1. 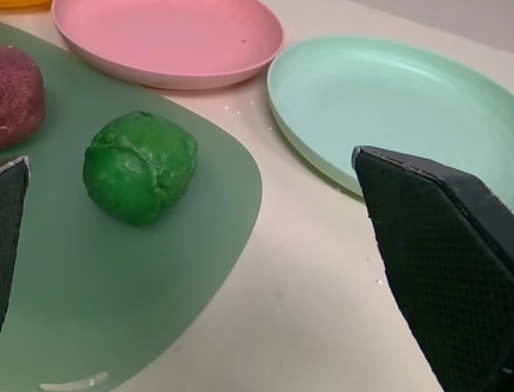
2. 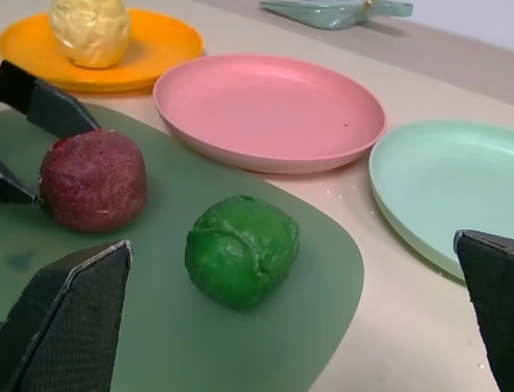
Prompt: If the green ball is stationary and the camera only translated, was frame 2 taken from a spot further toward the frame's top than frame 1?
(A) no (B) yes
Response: (B)

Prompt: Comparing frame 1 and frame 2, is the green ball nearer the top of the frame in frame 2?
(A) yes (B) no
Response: (B)

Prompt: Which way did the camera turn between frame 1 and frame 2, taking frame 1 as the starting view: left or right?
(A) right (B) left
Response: (B)

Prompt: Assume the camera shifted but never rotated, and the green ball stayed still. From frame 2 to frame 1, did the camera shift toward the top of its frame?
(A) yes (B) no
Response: (B)

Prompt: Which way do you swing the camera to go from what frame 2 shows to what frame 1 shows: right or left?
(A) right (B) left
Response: (A)

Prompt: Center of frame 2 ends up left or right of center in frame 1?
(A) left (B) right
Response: (A)

